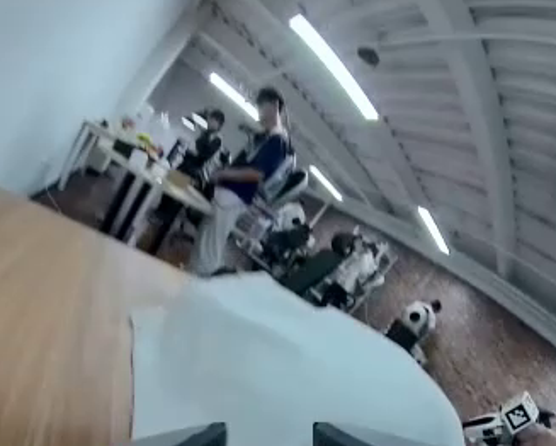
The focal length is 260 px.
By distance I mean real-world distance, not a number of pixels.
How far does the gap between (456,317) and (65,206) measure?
578.9 centimetres

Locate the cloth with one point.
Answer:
(289, 366)

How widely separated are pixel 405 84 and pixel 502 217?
182.7 centimetres

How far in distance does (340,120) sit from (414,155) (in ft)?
4.48

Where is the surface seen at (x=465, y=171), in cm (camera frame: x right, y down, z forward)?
(236.0, -79.1, 302.9)

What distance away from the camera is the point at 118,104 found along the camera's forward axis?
3126 mm

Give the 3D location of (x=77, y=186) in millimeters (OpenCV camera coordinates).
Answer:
(-2227, -547, 2557)

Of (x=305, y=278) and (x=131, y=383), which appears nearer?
(x=131, y=383)

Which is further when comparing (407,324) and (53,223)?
(407,324)

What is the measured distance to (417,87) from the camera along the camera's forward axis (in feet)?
8.36

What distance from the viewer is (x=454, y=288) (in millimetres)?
4241

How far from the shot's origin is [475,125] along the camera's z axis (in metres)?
1.98

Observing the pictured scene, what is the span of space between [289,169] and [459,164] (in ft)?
7.87

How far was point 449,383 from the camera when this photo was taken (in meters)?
3.27

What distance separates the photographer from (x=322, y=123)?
4.82m

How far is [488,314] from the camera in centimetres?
361.6

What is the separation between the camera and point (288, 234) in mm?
4354
